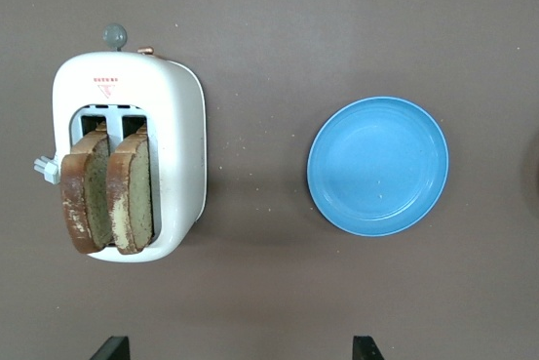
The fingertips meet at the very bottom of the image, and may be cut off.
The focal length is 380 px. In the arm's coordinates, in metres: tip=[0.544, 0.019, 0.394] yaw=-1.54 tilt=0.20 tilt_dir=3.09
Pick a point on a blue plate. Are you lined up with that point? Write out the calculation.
Blue plate: at (378, 160)
Spot straight below the gripper: (263, 164)
Gap right in the picture ~ 0.167 m
Gap up in the picture ~ 0.005 m
Picture right, in the arm's axes = (cos(yaw), sin(yaw)) = (cos(-1.54), sin(-1.54)) = (0.031, -1.000)
Picture up, in the arm's axes = (-sin(yaw), cos(yaw)) = (1.000, 0.031)
Move = gap right * picture right + gap up * picture up = 0.167 * (0.031, -1.000) + 0.005 * (1.000, 0.031) = (0.010, -0.167) m
Goal = tip + move = (0.544, 0.019) + (0.010, -0.167) = (0.554, -0.148) m
Length of the move = sqrt(0.010**2 + (-0.167)**2) = 0.167 m
Lined up (within 0.02 m)? 0.167 >= 0.02, so no
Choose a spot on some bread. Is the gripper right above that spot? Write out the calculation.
Bread: at (84, 167)
Spot straight below the gripper: (263, 164)
Gap right in the picture ~ -0.152 m
Gap up in the picture ~ 0.044 m
Picture right, in the arm's axes = (cos(yaw), sin(yaw)) = (cos(-1.54), sin(-1.54)) = (0.031, -1.000)
Picture up, in the arm's axes = (-sin(yaw), cos(yaw)) = (1.000, 0.031)
Move = gap right * picture right + gap up * picture up = -0.152 * (0.031, -1.000) + 0.044 * (1.000, 0.031) = (0.039, 0.153) m
Goal = tip + move = (0.544, 0.019) + (0.039, 0.153) = (0.583, 0.172) m
Length of the move = sqrt(0.039**2 + 0.153**2) = 0.158 m
Lined up (within 0.02 m)? 0.158 >= 0.02, so no
